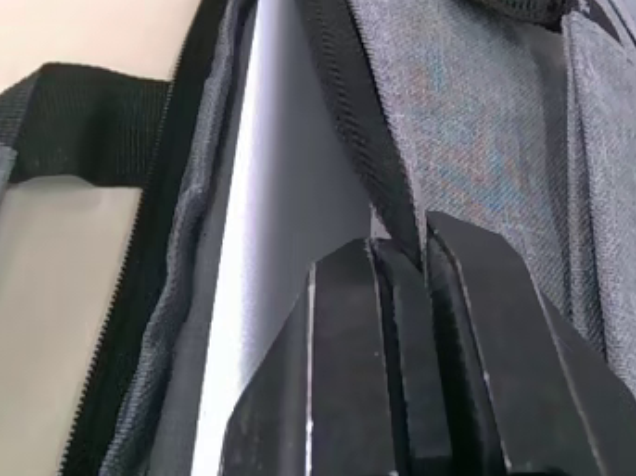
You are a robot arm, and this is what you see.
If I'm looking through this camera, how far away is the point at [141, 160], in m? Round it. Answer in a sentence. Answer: The distance between the lens and the point at [141, 160] is 0.22 m.
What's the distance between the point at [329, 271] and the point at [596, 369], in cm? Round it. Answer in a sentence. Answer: Measured in 3D, the distance from the point at [329, 271] to the point at [596, 369] is 3 cm.
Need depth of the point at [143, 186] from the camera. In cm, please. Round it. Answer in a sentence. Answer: Relative to the camera, the point at [143, 186] sits at a depth of 22 cm.
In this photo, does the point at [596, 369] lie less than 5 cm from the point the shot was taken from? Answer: Nope.
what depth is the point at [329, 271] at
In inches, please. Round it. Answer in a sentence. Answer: The camera is separated from the point at [329, 271] by 3 in.
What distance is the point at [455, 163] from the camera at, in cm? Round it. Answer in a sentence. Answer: The distance from the camera to the point at [455, 163] is 11 cm.
